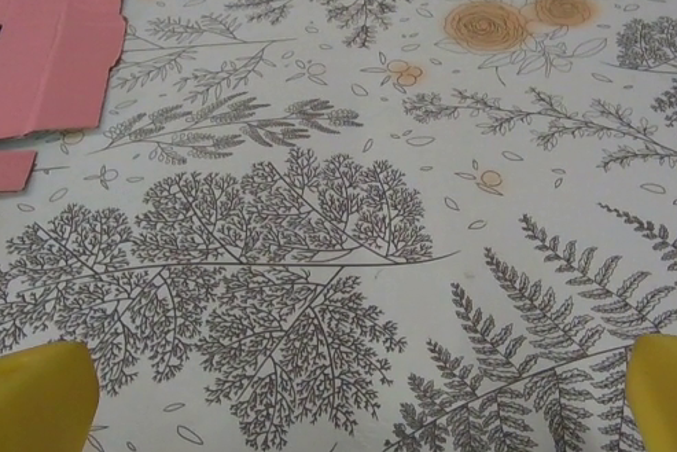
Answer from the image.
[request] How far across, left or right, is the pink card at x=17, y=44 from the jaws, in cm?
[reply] left 16.6
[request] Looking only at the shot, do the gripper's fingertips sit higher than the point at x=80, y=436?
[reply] yes
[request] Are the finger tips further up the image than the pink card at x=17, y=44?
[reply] no
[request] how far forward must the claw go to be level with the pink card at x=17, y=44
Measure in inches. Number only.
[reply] 7.6
